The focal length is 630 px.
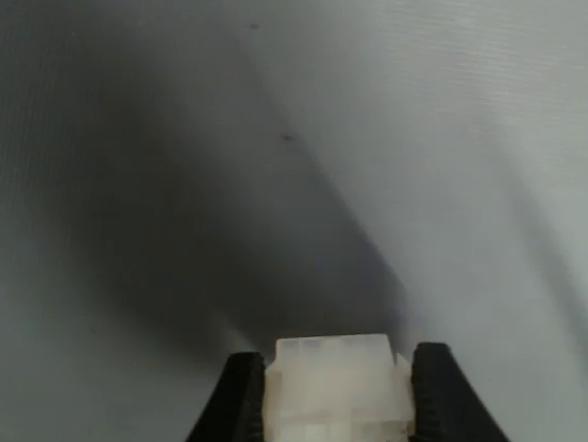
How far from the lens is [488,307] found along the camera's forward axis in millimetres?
134

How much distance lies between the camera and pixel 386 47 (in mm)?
113

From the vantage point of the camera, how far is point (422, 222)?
126 millimetres

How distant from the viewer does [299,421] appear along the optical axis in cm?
11.0

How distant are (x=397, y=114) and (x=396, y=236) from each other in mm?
25

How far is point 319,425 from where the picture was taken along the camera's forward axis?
0.109 meters

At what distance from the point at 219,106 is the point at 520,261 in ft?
0.224

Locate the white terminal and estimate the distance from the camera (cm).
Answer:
(338,400), 11.2 cm

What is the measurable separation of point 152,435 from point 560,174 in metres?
0.101

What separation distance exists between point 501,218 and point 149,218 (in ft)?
0.229

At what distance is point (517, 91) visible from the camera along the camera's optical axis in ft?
0.380

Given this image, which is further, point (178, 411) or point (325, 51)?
point (178, 411)

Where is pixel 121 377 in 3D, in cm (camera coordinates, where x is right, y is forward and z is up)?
(-3.8, 14.1, -3.4)

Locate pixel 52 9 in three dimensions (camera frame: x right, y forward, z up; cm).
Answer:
(-4.1, 11.1, 3.6)

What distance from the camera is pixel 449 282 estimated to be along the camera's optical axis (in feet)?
0.433

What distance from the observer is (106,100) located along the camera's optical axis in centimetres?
11.7

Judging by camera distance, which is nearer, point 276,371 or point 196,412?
point 276,371
